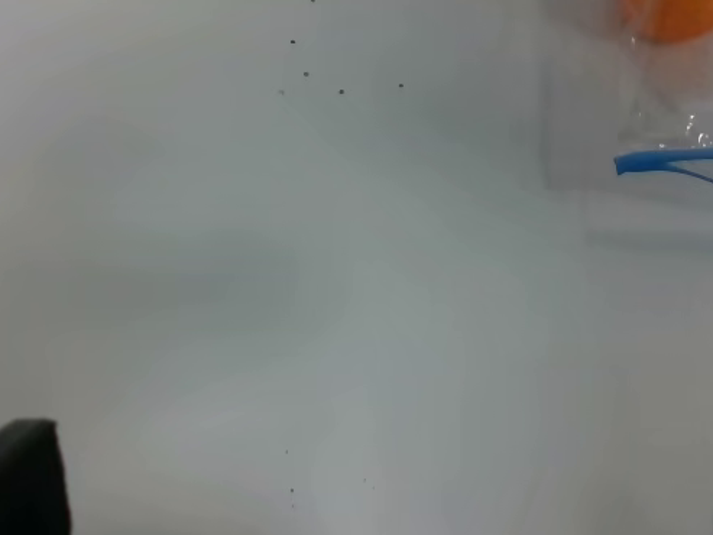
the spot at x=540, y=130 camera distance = 0.418 metres.
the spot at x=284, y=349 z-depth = 0.351 metres.
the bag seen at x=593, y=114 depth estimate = 0.422 metres.
